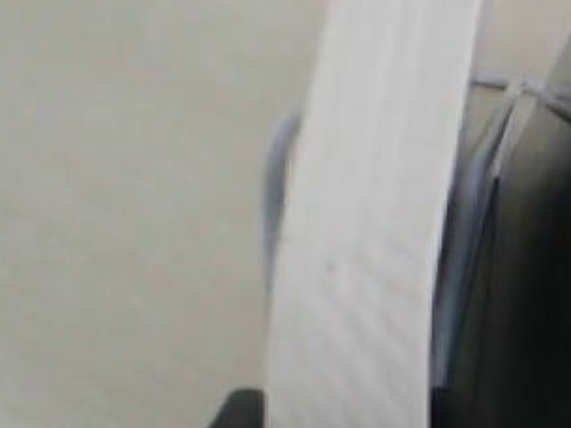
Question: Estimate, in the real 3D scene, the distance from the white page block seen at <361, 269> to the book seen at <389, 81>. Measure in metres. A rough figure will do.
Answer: 0.02 metres

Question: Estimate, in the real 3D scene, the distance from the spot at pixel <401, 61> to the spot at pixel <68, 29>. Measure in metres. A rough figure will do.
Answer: 0.28 metres

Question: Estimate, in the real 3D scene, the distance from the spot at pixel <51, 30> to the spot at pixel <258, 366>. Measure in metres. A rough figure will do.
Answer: 0.15 metres

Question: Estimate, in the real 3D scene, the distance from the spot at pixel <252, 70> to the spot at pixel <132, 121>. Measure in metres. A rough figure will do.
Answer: 0.05 metres

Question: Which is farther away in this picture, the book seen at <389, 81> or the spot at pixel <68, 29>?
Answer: the spot at pixel <68, 29>

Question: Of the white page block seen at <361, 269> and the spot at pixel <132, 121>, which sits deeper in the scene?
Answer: the spot at pixel <132, 121>

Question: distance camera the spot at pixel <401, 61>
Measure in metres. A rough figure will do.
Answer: 0.10 metres

